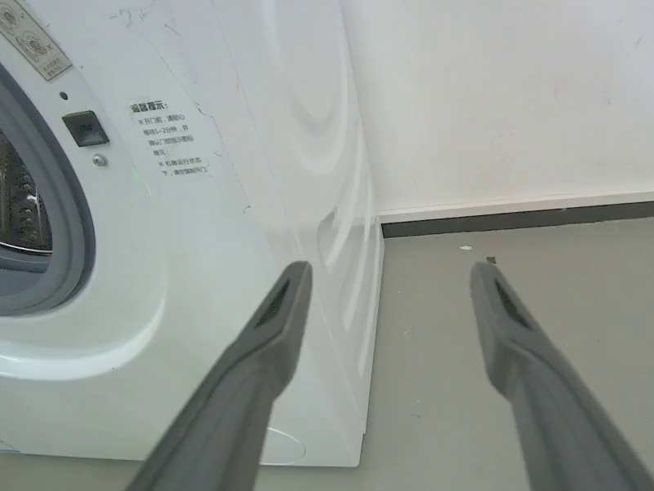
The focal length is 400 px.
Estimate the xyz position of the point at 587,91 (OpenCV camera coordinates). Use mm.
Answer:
(448, -267, 635)

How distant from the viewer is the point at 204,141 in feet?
0.815

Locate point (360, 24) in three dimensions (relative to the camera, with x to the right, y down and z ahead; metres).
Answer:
(0.055, -0.360, 0.654)

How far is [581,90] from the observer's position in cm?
63.6

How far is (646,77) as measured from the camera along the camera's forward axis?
60.3cm

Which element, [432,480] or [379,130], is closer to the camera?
[432,480]

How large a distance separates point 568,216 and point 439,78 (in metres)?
0.394

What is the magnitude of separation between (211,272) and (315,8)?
1.137 ft

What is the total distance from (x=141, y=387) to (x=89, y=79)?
32.4 centimetres

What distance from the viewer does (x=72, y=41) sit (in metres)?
0.227

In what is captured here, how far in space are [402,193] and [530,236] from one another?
28.6cm

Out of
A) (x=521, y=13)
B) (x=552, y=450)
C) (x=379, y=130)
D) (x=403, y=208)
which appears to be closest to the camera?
(x=552, y=450)

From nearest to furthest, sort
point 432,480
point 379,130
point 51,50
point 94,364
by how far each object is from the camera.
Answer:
point 51,50
point 94,364
point 432,480
point 379,130

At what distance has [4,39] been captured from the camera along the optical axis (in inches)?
10.05

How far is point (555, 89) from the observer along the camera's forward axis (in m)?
0.645

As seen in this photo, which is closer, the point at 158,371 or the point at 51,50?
the point at 51,50

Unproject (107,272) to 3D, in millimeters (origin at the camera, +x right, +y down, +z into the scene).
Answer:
(-188, 23, 371)

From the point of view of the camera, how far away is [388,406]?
0.587 meters

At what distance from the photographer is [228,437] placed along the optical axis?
0.219 feet

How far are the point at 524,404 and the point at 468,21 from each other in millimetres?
698

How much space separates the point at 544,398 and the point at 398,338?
633 mm

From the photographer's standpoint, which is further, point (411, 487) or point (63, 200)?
point (411, 487)

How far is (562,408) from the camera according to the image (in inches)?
2.55
